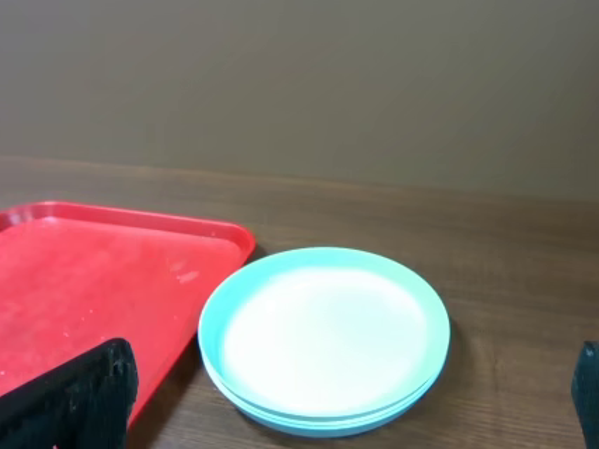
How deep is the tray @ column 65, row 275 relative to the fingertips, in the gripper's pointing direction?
27cm
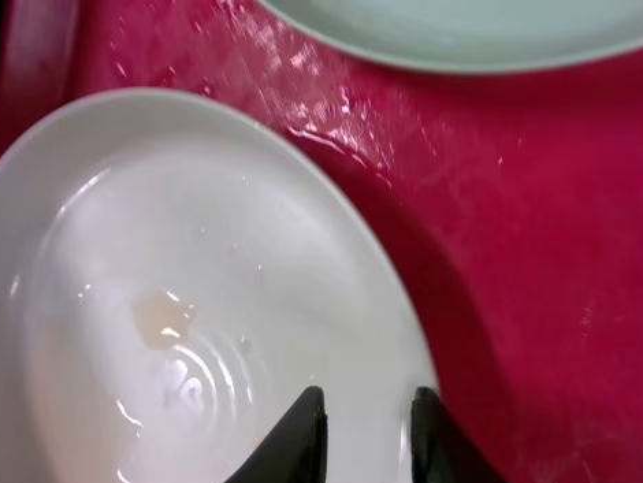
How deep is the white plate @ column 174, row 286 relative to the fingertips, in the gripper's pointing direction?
5cm
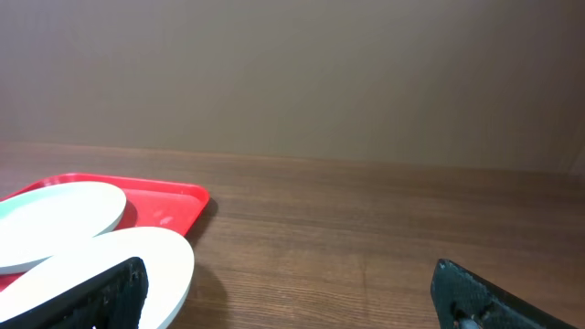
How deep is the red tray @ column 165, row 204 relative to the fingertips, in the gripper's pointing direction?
31cm
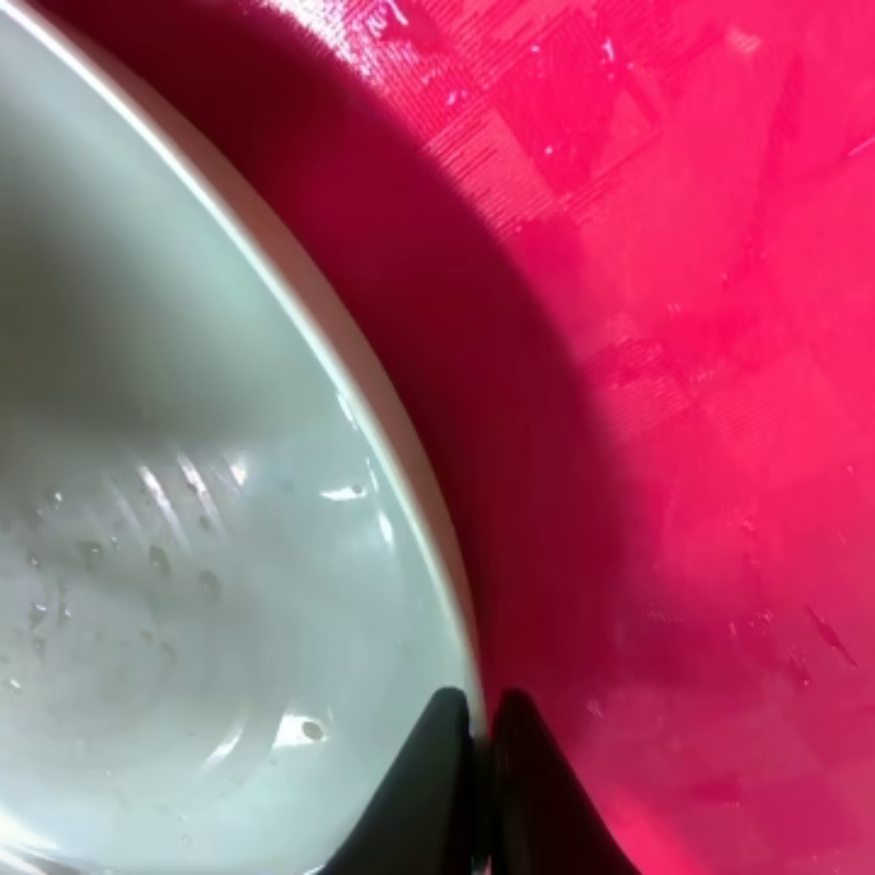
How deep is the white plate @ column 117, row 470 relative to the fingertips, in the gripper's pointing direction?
2cm
